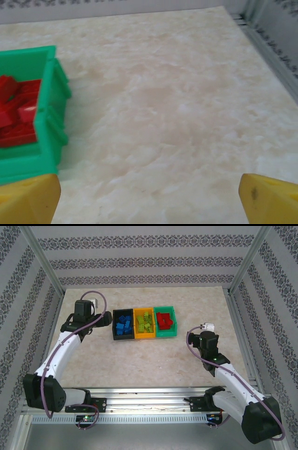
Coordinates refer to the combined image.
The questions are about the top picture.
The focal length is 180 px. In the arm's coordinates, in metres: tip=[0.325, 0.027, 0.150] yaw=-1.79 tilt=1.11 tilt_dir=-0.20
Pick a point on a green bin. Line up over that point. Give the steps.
Green bin: at (47, 117)
Going straight down, the gripper lands at: (154, 221)
Gap right in the image ~ -0.117 m
Gap up in the image ~ 0.092 m
Image right, in the arm's axes = (cos(yaw), sin(yaw)) = (cos(-1.79), sin(-1.79)) = (-0.217, -0.976)
Image up, in the arm's axes = (-sin(yaw), cos(yaw)) = (0.976, -0.217)
Move = gap right * image right + gap up * image up = -0.117 * (-0.217, -0.976) + 0.092 * (0.976, -0.217) = (0.115, 0.094) m
Goal = tip + move = (0.325, 0.027) + (0.115, 0.094) = (0.440, 0.121) m
Distance to move = sqrt(0.115**2 + 0.094**2) = 0.149 m
Lined up to begin with (within 0.02 m)? 0.149 >= 0.02, so no
